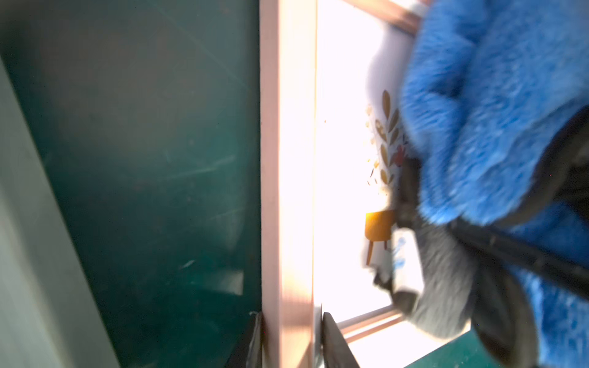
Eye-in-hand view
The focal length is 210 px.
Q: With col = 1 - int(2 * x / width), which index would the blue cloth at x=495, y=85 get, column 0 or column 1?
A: column 0
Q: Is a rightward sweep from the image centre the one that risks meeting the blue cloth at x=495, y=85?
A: yes
